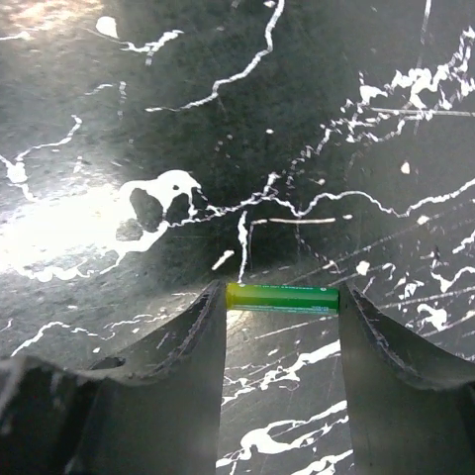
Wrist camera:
the green battery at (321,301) sideways distance from gripper: 0.5 inches to the right.
